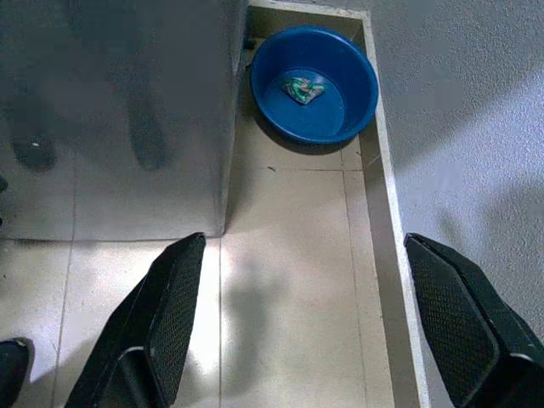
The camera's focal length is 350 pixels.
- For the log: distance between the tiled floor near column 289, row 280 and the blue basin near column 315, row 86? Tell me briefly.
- 18.5 in or so.
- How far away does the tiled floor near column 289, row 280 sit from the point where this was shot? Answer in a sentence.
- It's 27.7 in away.
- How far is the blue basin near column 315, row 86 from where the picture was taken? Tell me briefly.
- Around 33.1 in.
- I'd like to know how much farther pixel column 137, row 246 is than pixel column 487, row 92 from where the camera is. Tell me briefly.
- 9.2 in farther.
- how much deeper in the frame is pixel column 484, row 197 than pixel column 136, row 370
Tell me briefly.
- Estimated 14.8 in.
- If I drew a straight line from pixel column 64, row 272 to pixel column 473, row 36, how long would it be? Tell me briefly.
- Roughly 30.5 in.
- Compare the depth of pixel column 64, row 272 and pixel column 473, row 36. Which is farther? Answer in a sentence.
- The farther one is pixel column 64, row 272.
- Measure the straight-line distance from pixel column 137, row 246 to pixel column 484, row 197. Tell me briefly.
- approx 23.5 in
